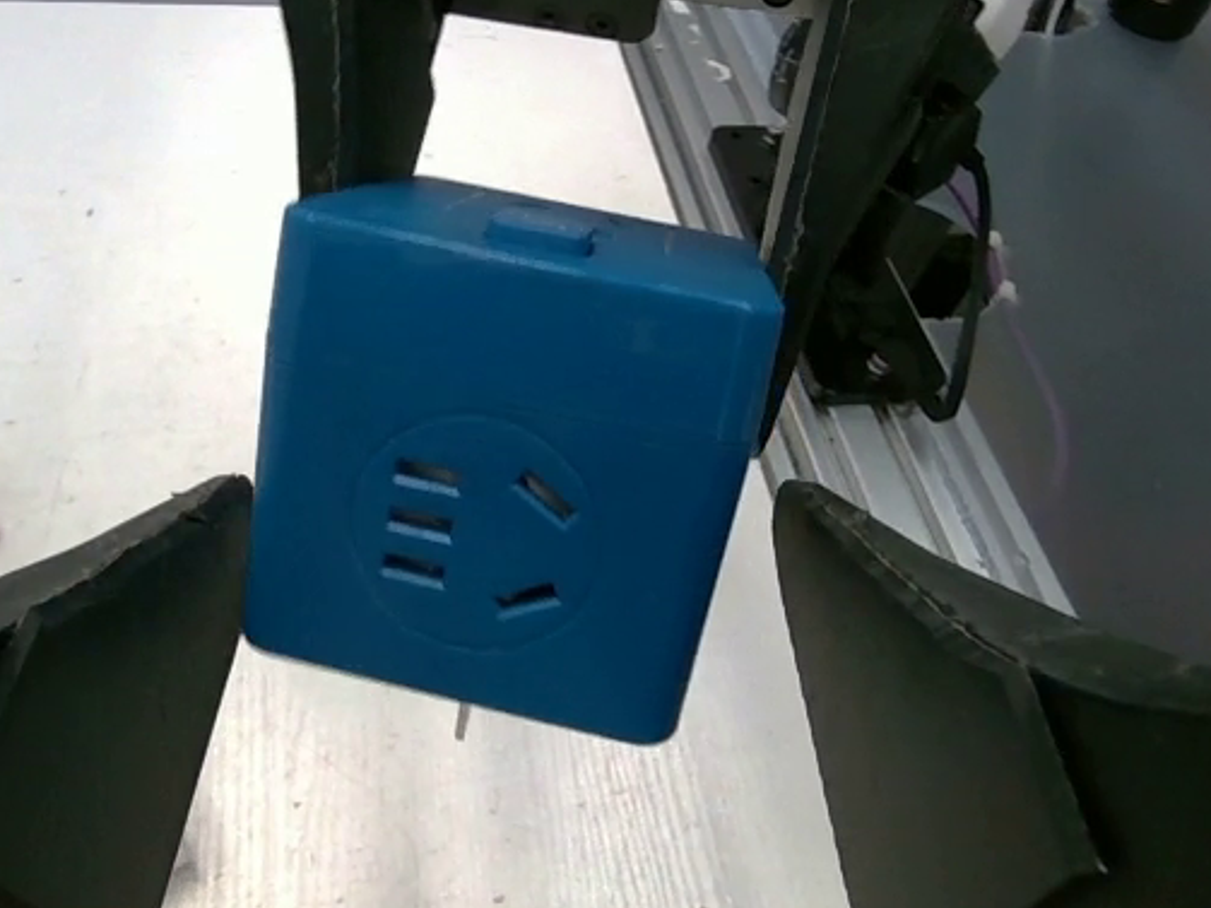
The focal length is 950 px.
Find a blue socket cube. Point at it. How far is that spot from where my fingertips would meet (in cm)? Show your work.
Where the fingertips would meet: at (511, 500), depth ≈ 14.9 cm
Blue socket cube: at (518, 384), depth ≈ 10.8 cm
Forward = object depth − fingertip depth = 10.8 − 14.9 = -4.1 cm
Right of the fingertips ≈ 0.2 cm
Down from the fingertips ≈ -1.8 cm
Total distance = √(forward² + right² + down²) = √((-4.1)² + 0.2² + (-1.8)²) = 4.5 cm
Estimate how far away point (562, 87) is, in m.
0.57
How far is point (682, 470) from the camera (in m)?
0.11
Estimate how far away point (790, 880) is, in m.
0.31
